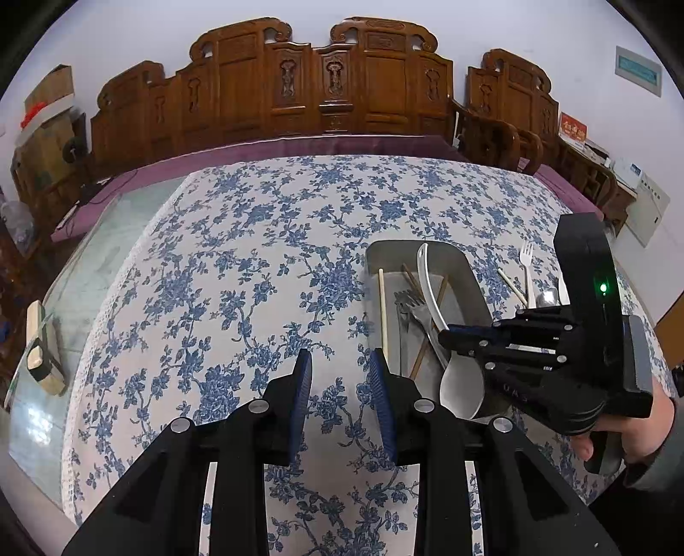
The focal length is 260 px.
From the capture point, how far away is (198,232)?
15.94 inches

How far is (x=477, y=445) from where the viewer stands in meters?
0.061

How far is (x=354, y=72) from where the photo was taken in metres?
0.926

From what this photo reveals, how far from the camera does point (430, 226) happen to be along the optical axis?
1.355 feet

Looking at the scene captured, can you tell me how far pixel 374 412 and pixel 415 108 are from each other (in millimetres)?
1340

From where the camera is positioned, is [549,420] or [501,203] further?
[501,203]

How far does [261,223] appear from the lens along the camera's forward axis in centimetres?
41.3

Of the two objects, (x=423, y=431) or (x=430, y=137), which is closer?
(x=423, y=431)

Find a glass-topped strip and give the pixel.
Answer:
(86,282)

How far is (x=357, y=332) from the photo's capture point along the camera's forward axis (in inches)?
11.16

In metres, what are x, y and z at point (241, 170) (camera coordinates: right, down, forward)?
(-0.238, -0.288, 0.547)

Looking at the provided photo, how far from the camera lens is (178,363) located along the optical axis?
249mm

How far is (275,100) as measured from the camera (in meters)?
0.979

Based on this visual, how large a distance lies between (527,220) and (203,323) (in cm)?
63.2

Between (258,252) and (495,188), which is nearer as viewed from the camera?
(258,252)

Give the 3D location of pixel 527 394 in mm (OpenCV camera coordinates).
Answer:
(101, 56, 108)

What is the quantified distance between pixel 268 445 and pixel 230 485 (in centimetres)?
2.1

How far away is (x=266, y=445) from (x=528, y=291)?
38.9cm

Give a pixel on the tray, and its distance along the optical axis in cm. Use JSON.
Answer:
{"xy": [470, 273], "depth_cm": 27.8}
